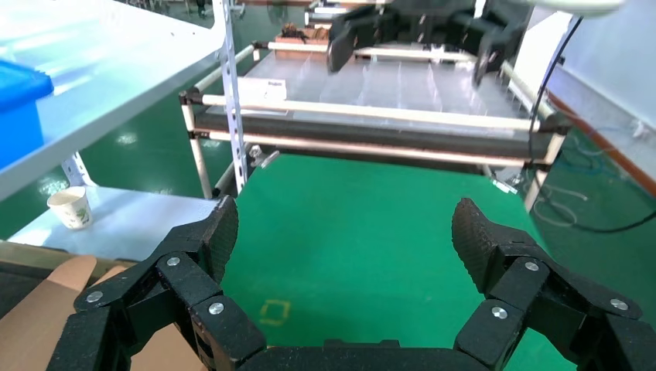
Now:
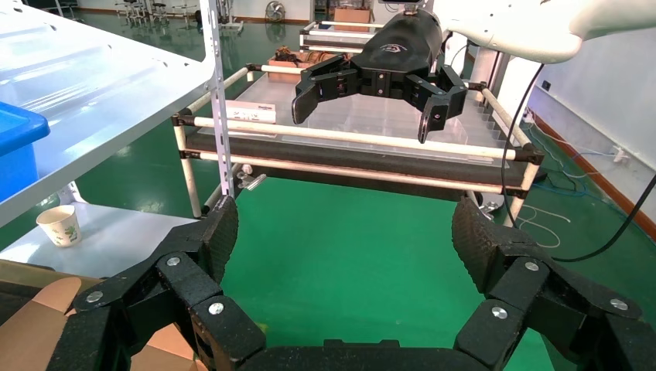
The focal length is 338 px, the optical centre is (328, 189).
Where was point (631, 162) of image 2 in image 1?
[652, 137]
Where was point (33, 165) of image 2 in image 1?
[38, 130]
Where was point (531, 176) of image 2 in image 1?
[556, 148]
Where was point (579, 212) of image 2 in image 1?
[596, 190]
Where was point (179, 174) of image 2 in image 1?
[188, 156]
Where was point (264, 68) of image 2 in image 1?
[270, 45]
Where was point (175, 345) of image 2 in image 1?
hidden
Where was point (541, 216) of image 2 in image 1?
[557, 194]
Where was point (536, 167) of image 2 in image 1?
[562, 138]
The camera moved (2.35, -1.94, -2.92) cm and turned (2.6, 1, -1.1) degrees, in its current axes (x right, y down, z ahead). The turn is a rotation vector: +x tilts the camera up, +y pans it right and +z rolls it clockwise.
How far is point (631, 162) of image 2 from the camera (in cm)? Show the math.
In image 1: (652, 137)
Lens distortion: small
Corrected for the turn = (652, 137) rotated by (-2.6, -1, 1.1) degrees = (640, 159)
Parallax in x = 640 − 631 = 9 px, too small to triangulate
Estimated depth ≈ 221.4 cm
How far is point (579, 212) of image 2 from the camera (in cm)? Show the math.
In image 1: (596, 190)
Lens distortion: small
Corrected for the turn = (596, 190) rotated by (-2.6, -1, 1.1) degrees = (587, 210)
Parallax in x = 587 − 579 = 8 px, too small to triangulate
Estimated depth ≈ 220.1 cm
